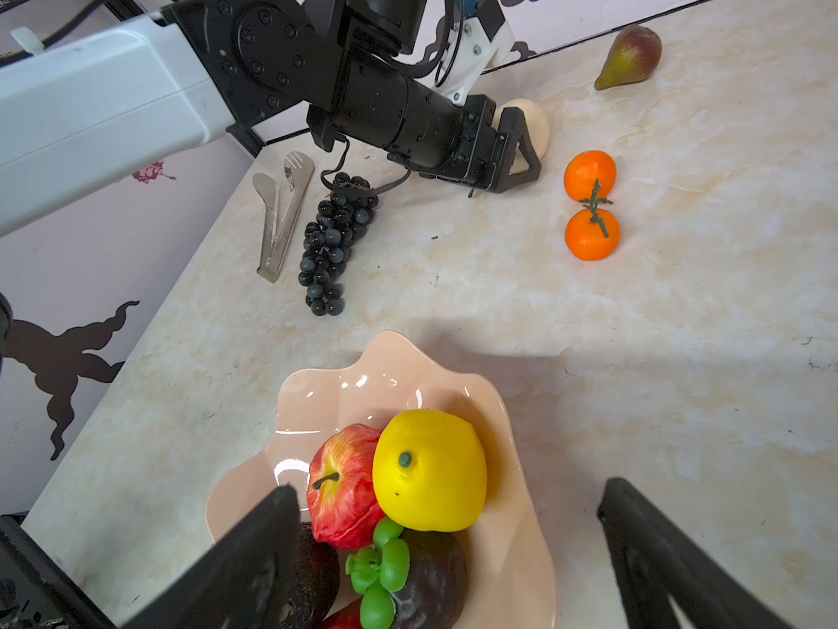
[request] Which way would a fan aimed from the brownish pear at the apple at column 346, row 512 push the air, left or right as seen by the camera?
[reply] Left
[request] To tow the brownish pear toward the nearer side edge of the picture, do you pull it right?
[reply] Yes
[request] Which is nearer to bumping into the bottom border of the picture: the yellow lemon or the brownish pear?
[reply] The yellow lemon
